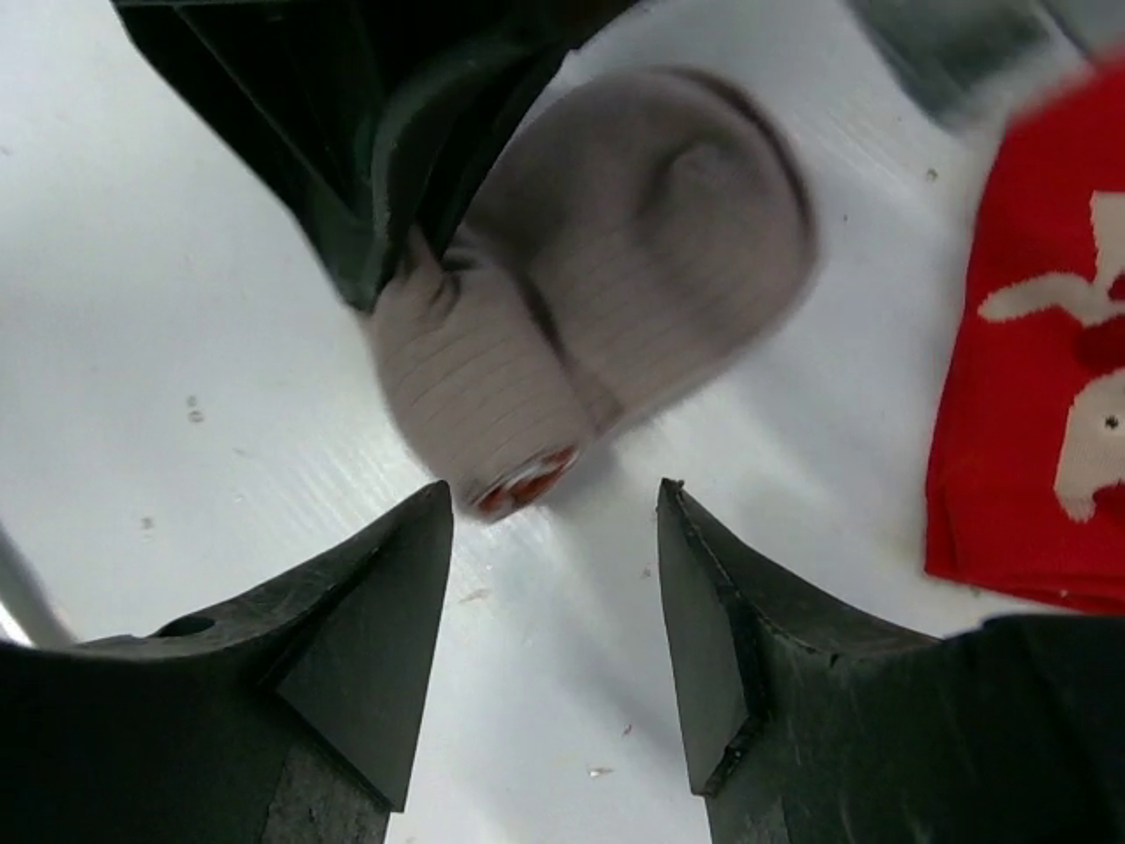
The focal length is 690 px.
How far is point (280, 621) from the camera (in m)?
0.08
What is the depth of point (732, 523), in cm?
18.1
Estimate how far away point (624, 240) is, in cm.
17.8
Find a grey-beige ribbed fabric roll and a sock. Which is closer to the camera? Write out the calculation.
Grey-beige ribbed fabric roll: at (635, 241), depth ≈ 17.8 cm
Sock: at (1025, 493), depth ≈ 15.8 cm
Compare the depths: 15.8 < 17.8
Closer to the camera: sock
